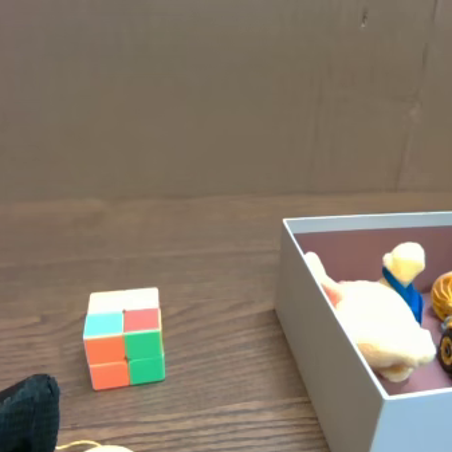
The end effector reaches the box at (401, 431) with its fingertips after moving 0.064 m right, 0.106 m down and 0.082 m forward.
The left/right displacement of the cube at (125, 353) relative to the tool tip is 0.100 m left.
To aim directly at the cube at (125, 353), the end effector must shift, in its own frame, down.
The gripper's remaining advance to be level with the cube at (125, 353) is 0.159 m.
